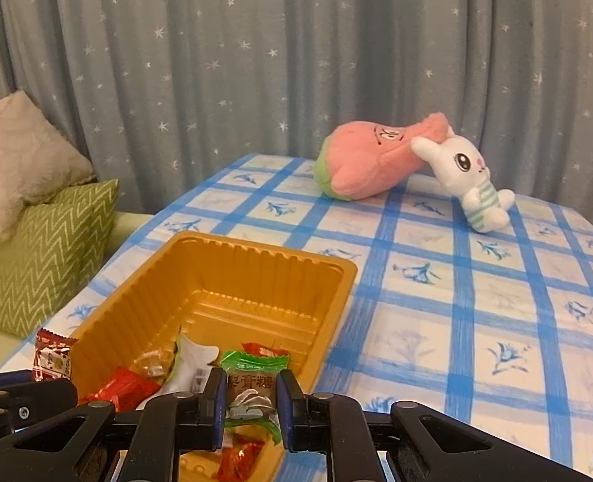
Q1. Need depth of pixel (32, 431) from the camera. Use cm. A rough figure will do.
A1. 6 cm

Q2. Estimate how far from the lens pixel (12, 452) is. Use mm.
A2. 50 mm

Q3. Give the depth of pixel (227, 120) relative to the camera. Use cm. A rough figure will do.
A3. 93 cm

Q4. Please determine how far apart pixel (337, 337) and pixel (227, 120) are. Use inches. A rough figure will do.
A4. 28 in

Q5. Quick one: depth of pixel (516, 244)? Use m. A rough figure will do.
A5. 0.56 m

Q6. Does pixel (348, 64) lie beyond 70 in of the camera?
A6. No

